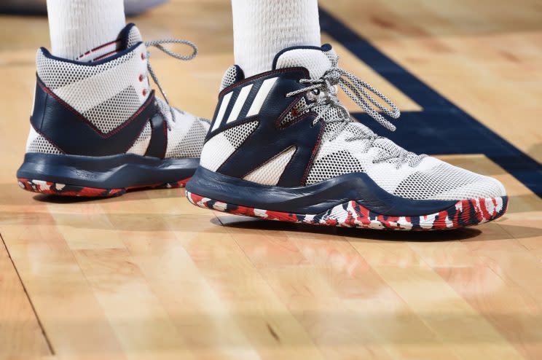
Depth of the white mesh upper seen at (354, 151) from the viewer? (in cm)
From where the picture was taken, the white mesh upper seen at (354, 151) is about 145.9 centimetres away.
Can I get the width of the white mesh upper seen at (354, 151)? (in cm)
The white mesh upper seen at (354, 151) is roughly 11.9 centimetres across.
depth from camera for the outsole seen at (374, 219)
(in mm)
The z-distance from the camera to the outsole seen at (374, 219) is 1437 millimetres.
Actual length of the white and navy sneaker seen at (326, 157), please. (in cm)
In the real world, the longest dimension of the white and navy sneaker seen at (326, 157) is about 30.8 centimetres.
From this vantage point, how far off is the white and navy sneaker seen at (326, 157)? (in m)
From where the picture was taken, the white and navy sneaker seen at (326, 157) is about 1.458 metres away.
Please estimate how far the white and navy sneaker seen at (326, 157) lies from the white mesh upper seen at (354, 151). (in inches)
The straight-line distance between the white and navy sneaker seen at (326, 157) and the white mesh upper seen at (354, 151) is 1.1 inches.
